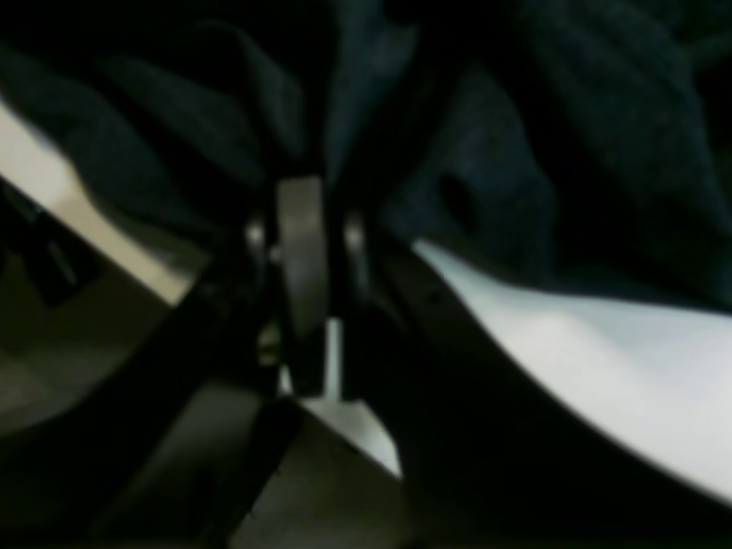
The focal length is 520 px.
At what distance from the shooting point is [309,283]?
0.10 metres

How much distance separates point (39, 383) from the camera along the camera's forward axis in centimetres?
99.2

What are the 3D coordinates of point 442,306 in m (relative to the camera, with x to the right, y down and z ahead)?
(0.011, 0.005, 0.080)

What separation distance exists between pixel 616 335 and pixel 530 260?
0.04m

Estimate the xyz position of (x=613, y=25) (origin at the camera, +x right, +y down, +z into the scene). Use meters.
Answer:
(0.063, -0.064, 0.136)

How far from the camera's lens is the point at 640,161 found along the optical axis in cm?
13.6

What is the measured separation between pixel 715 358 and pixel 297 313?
125 millimetres

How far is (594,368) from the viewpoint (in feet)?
0.51

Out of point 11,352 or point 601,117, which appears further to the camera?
point 11,352

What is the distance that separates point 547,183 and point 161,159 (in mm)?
108

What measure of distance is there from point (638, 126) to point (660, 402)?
7.7 cm

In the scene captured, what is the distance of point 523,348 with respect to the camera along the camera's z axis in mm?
153

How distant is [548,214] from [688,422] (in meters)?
0.07

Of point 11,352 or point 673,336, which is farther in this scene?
point 11,352

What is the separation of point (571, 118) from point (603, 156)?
0.01 metres

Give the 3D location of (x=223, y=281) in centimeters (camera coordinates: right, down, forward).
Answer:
(-2.4, 0.1, 8.5)

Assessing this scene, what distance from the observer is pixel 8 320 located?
1002mm

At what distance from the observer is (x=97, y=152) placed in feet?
0.47

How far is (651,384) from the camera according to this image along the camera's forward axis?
155mm

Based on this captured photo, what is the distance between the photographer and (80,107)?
0.479 ft

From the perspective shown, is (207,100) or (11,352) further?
(11,352)
